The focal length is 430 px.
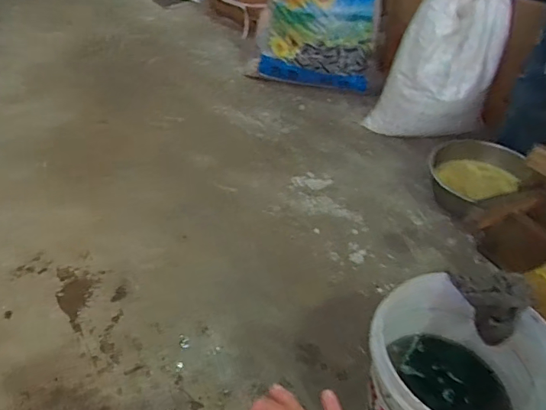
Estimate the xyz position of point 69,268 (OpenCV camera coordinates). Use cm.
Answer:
(-50.8, 15.8, 105.1)

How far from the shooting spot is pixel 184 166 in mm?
1261

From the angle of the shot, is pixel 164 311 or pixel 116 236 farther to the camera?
pixel 116 236

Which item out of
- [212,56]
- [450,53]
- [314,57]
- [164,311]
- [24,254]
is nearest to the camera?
[164,311]

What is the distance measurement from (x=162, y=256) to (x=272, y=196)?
38.7 cm

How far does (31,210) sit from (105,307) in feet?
1.506

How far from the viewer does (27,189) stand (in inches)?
51.18

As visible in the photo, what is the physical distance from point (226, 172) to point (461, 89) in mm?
733

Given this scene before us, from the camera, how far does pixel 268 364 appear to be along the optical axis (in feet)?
2.831

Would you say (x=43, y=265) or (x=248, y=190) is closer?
(x=43, y=265)

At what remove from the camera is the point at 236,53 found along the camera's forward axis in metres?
1.959

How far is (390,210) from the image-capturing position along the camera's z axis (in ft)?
4.020

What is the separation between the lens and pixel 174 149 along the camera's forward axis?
134.5 cm

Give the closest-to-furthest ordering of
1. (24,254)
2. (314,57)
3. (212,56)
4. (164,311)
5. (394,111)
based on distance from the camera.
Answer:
1. (164,311)
2. (24,254)
3. (394,111)
4. (314,57)
5. (212,56)

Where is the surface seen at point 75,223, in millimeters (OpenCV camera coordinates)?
(-544, 51, 1163)

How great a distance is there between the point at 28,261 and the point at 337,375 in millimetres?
797

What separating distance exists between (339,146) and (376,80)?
434mm

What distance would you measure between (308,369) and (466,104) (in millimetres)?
953

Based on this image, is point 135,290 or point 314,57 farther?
point 314,57

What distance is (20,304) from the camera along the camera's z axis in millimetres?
981

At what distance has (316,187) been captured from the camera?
122.3cm

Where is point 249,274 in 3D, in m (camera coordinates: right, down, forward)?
(-0.058, 0.163, 1.028)

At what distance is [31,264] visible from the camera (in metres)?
1.062
